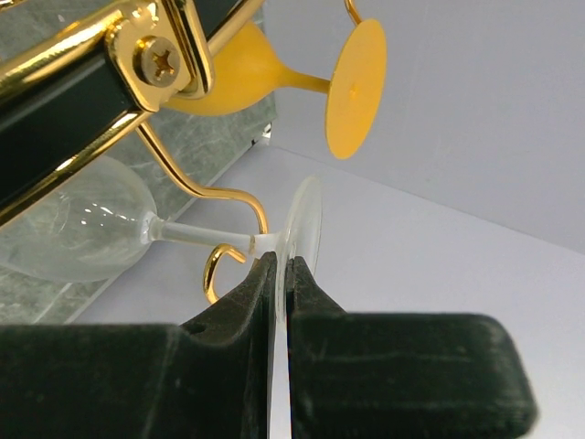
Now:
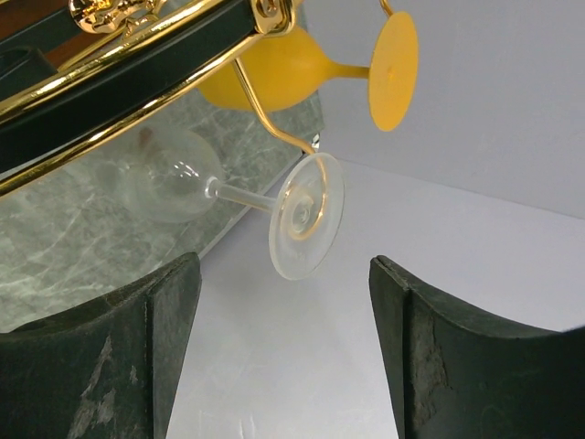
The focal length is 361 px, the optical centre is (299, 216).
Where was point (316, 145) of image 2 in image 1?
[267, 135]
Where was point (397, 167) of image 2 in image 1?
[350, 166]
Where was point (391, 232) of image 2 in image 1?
[342, 237]
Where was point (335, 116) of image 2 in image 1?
[289, 107]
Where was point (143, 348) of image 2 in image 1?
on the gripper
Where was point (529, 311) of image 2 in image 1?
hidden
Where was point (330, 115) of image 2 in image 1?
[283, 105]
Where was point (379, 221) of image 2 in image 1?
[330, 225]
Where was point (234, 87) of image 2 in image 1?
hidden
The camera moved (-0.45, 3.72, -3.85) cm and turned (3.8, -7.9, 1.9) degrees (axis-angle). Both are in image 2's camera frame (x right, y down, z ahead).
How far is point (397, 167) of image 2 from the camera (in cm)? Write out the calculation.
In image 1: (350, 166)
Lens distortion: small
Corrected for the turn = (350, 166) rotated by (-3.8, 7.9, -1.9) degrees = (400, 187)
Shift in y = 187 - 167 = 20 px
Pixels from centre = 187 - 216 = -29 px
Depth = (focal length * move down - pixels from centre * move ahead) / shift = (361 * 3.72 - (-29) * (-3.85)) / 20 = (1342.92 - 111.65) / 20 = 1231.27 / 20 = 61.6 cm
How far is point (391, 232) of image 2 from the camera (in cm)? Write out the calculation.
In image 1: (342, 237)
Lens distortion: small
Corrected for the turn = (342, 237) rotated by (-3.8, 7.9, -1.9) degrees = (395, 260)
Shift in y = 260 - 232 = 28 px
Pixels from centre = 260 - 216 = 44 px
Depth = (focal length * move down - pixels from centre * move ahead) / shift = (361 * 3.72 - 44 * (-3.85)) / 28 = (1342.92 - (-169.4)) / 28 = 1512.32 / 28 = 54.0 cm
